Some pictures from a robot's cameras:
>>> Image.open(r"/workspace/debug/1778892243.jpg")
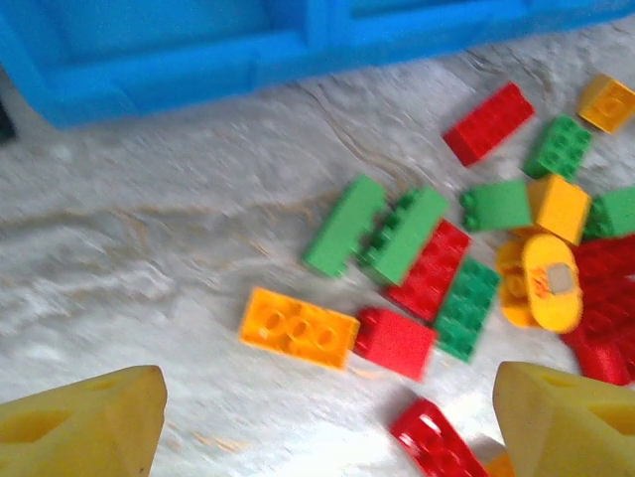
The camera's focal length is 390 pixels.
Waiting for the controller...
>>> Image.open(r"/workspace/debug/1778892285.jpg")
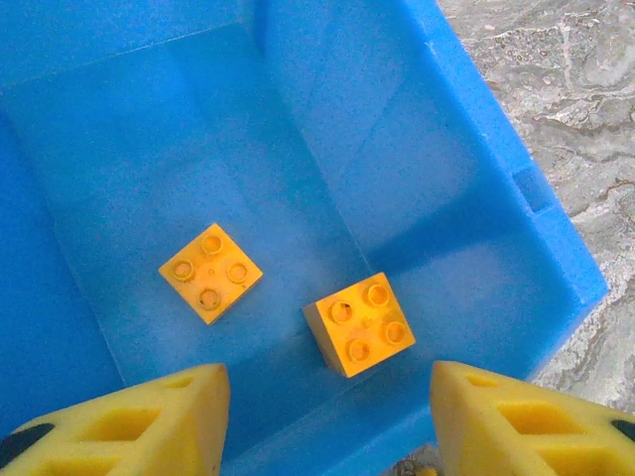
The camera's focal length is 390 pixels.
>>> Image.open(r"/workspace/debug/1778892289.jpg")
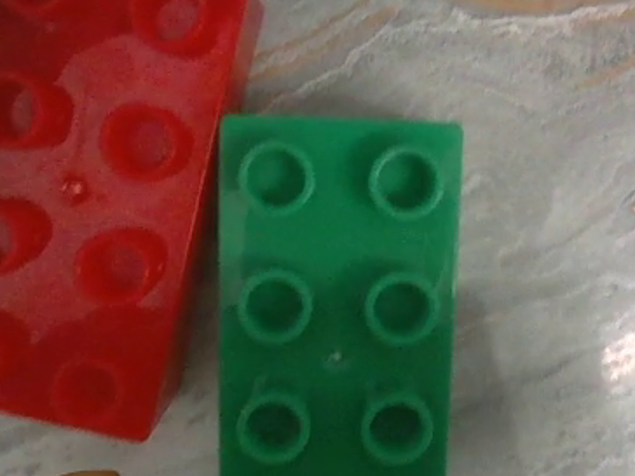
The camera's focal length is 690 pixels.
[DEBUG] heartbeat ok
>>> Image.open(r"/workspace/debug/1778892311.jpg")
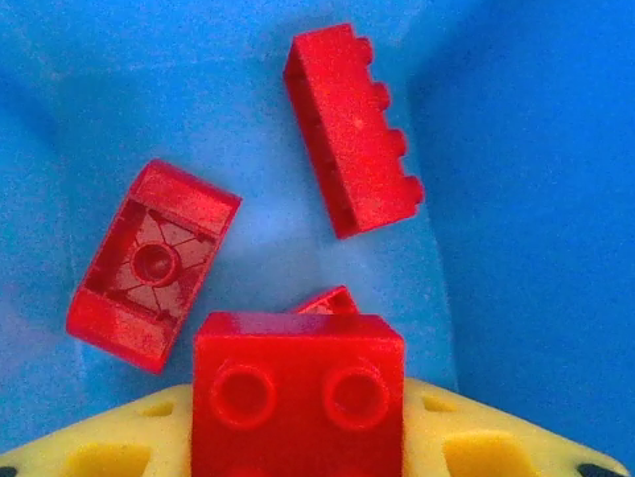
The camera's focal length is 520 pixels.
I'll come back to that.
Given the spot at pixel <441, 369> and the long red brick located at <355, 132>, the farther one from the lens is the spot at pixel <441, 369>.
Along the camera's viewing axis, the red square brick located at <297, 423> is 6.9 centimetres out.
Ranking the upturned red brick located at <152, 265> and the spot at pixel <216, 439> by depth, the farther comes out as the upturned red brick located at <152, 265>.
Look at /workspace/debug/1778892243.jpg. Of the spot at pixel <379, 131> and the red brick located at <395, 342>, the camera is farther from the spot at pixel <379, 131>.
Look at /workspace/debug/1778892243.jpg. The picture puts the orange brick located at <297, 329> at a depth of 22.7 centimetres.
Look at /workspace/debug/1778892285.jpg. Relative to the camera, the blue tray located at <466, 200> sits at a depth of 11.4 centimetres.
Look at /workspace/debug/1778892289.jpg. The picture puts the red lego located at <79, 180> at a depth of 9.0 centimetres.
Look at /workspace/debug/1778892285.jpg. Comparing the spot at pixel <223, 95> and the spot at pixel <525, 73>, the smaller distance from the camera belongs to the spot at pixel <223, 95>.
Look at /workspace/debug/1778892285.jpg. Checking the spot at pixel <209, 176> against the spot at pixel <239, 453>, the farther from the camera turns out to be the spot at pixel <209, 176>.
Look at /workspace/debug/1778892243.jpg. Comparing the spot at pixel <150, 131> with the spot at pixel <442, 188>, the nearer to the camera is the spot at pixel <150, 131>.
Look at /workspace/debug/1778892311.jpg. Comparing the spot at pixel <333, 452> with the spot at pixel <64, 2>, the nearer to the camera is the spot at pixel <333, 452>.
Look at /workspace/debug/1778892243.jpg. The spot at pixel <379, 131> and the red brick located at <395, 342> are 14.6 centimetres apart.
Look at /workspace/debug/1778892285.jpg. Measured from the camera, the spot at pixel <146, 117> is 19.6 centimetres away.
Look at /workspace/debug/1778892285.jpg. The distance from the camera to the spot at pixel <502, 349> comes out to 12.5 centimetres.
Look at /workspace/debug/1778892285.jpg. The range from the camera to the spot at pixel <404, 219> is 15.0 centimetres.
